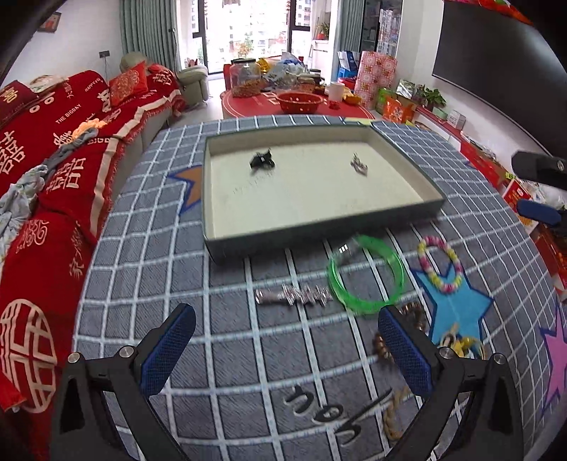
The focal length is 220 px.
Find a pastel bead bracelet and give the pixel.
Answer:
(440, 264)

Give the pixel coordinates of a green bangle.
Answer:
(367, 274)

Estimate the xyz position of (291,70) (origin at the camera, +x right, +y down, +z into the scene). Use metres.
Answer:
(0.031, -1.000, 0.979)

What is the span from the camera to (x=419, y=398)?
12.1 centimetres

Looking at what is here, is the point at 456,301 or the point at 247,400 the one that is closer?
the point at 247,400

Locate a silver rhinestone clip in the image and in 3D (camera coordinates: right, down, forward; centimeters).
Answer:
(294, 296), at (0.7, 4.4, 17.8)

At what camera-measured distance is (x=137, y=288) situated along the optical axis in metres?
0.176

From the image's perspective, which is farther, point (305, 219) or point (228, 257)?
point (305, 219)

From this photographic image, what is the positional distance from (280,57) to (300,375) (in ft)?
5.600

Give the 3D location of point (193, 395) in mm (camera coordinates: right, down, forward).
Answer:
(-70, 115, 125)

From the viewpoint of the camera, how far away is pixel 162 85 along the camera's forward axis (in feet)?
4.310

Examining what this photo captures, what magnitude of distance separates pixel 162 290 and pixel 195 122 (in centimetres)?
210.7

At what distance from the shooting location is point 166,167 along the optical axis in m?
0.301

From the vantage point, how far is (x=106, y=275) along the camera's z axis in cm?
18.1

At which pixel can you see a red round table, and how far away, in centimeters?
(251,107), 79.6 centimeters

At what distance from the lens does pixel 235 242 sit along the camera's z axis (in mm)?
179

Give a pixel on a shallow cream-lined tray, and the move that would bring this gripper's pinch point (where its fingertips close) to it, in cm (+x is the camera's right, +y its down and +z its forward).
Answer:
(321,232), offset (3.3, -4.4, 7.0)

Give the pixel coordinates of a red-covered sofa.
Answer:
[53,149]

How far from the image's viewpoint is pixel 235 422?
11.5 centimetres

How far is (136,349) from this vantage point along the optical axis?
0.064 m

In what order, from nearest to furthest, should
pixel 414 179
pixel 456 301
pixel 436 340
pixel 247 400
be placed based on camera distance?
pixel 247 400 → pixel 436 340 → pixel 456 301 → pixel 414 179

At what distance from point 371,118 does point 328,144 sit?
2.181 ft

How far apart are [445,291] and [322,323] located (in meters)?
0.137
